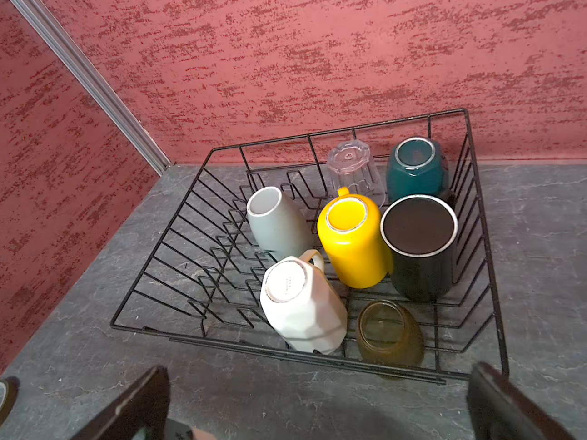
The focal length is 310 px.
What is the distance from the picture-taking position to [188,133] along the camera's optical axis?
2.567ft

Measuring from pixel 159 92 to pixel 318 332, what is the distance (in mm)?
630

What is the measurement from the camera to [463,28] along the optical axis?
37.8 centimetres

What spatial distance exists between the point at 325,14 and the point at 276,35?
93mm

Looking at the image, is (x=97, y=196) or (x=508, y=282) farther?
(x=97, y=196)

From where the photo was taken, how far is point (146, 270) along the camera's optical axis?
0.64 meters

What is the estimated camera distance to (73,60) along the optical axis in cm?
70.1

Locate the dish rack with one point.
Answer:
[190, 264]

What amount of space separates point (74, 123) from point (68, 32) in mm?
178

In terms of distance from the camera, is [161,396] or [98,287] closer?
[161,396]

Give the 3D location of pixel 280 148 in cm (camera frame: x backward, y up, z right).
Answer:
(-68.9, 15.3, -2.7)

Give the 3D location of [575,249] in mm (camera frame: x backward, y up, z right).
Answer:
(-360, -35, 353)

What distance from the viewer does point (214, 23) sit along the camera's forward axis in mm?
516

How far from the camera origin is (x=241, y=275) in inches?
21.24

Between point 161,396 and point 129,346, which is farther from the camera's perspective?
point 129,346

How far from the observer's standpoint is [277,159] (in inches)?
28.15

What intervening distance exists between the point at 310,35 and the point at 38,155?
62.2 cm

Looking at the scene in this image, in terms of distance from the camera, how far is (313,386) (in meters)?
0.39
